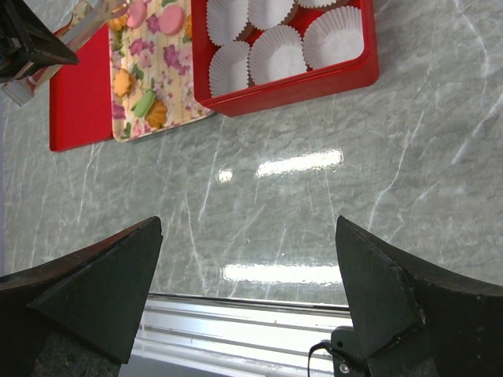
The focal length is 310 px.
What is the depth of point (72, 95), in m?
0.60
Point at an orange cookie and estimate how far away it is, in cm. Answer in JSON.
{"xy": [156, 117], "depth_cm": 46.5}
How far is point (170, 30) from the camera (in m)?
0.46
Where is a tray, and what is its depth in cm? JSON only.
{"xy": [158, 59], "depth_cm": 48.0}
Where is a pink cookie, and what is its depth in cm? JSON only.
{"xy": [171, 19], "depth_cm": 46.1}
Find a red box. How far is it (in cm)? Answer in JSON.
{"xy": [358, 72], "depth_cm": 29.4}
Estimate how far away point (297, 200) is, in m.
0.36
